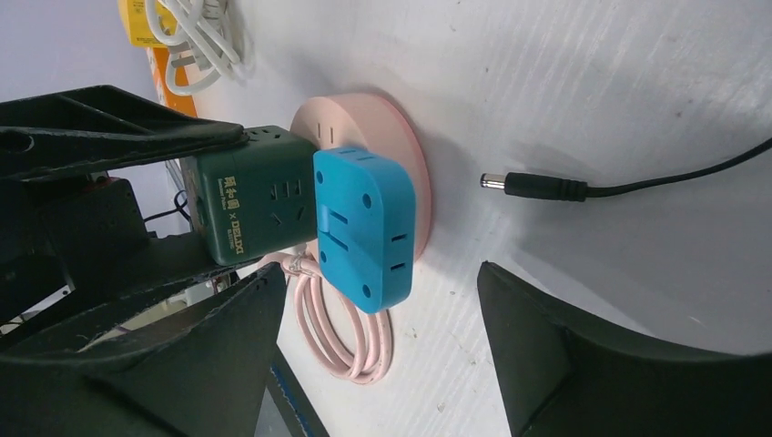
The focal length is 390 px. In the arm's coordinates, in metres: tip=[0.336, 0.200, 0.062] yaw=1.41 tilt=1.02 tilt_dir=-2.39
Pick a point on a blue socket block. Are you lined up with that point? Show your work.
Blue socket block: pixel (365, 193)
Where the gripper would land if lowered vertically: (388, 262)
Error right in the image ≈ -0.008 m
Error up in the image ≈ 0.027 m
Image right, in the arm's axes = (cos(yaw), sin(yaw)) = (cos(1.41), sin(1.41)) = (0.160, 0.987)
Image up, in the arm's axes = (-sin(yaw), cos(yaw)) = (-0.987, 0.160)
Move = error right × image right + error up × image up = -0.008 × (0.160, 0.987) + 0.027 × (-0.987, 0.160) = (-0.028, -0.004) m
New position = tip + move = (0.336, 0.200) + (-0.028, -0.004) = (0.308, 0.196) m
Length of the move = √((-0.028)² + (-0.004)²) = 0.028 m
Lined up (within 0.02 m)? 0.028 ≥ 0.02, so no
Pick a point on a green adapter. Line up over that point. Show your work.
Green adapter: pixel (248, 181)
Where the gripper would land if lowered vertically: (388, 262)
Error right in the image ≈ -0.071 m
Error up in the image ≈ 0.023 m
Image right, in the arm's axes = (cos(yaw), sin(yaw)) = (cos(1.41), sin(1.41)) = (0.160, 0.987)
Image up, in the arm's axes = (-sin(yaw), cos(yaw)) = (-0.987, 0.160)
Move = error right × image right + error up × image up = -0.071 × (0.160, 0.987) + 0.023 × (-0.987, 0.160) = (-0.034, -0.066) m
New position = tip + move = (0.336, 0.200) + (-0.034, -0.066) = (0.302, 0.134) m
Length of the move = √((-0.034)² + (-0.066)²) = 0.074 m
Lined up already (within 0.02 m)? 0.074 ≥ 0.02, so no
